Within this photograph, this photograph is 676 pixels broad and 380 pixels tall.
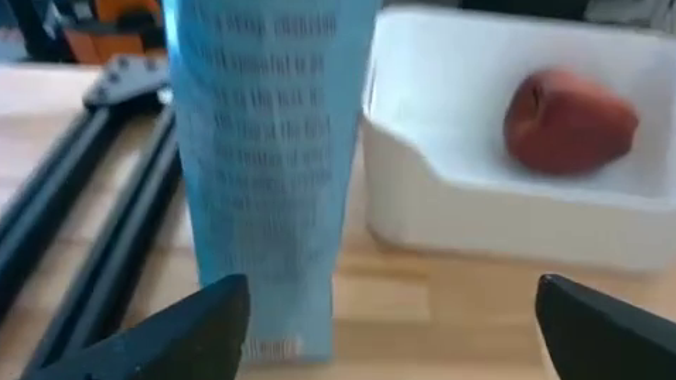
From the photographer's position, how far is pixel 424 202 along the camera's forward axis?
0.758ft

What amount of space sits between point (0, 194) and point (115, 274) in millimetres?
115

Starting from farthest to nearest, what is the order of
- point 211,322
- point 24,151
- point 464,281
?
point 24,151 > point 464,281 > point 211,322

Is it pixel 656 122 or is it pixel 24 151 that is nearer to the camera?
pixel 656 122

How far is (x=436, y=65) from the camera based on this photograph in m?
0.315

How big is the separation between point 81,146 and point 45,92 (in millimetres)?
100

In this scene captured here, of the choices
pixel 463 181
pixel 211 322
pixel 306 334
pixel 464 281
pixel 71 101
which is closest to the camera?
pixel 211 322

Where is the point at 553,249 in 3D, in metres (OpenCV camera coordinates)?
(0.117, 0.032, 0.241)

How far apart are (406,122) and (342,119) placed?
20.5 centimetres

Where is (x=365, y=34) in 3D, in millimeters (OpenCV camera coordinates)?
(7, -39, 118)

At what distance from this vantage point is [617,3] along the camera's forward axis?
251.6 cm

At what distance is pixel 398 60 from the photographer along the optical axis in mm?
310

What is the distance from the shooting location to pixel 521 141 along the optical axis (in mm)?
282

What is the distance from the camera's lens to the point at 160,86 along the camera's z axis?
0.347m

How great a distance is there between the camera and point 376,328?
0.219 metres

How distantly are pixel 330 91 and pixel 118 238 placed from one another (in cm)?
18.0

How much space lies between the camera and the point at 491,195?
219mm

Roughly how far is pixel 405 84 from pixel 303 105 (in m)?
0.213

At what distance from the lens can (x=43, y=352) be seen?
0.196 meters

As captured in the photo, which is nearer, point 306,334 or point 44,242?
point 306,334

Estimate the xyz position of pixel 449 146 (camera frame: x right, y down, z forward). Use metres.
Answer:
(0.077, -0.030, 0.316)

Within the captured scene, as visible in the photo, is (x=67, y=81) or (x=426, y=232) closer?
(x=426, y=232)

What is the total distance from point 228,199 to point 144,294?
122 millimetres
